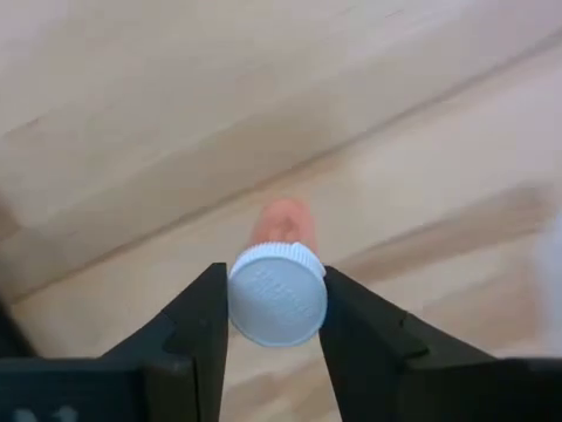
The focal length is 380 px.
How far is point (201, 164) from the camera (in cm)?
20.0
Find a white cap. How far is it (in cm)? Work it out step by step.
Location: (275, 280)
Opposite edges: (278, 243), (278, 346)
Size in the image = 346 − 243 = 103 px
Actual size ≈ 2.6 cm
Distance = focal length × actual size / size in the image = 380 × 2.6 / 103 = 9.6 cm
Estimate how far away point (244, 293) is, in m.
0.095
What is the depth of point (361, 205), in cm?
20.9
